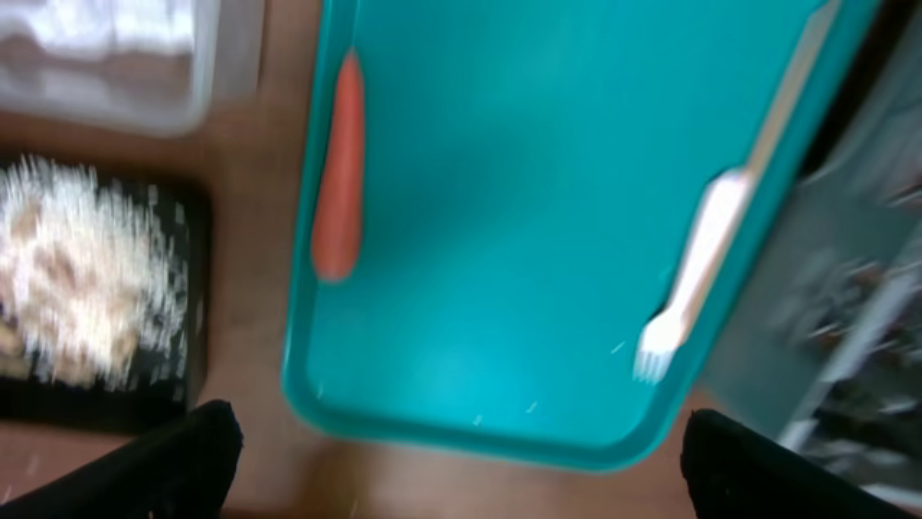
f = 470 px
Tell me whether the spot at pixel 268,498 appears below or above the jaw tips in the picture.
below
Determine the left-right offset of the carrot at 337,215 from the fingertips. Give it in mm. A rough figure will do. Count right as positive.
-76
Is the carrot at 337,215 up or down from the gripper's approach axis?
down
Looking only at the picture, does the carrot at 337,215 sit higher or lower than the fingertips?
higher
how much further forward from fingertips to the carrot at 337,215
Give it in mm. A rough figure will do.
200
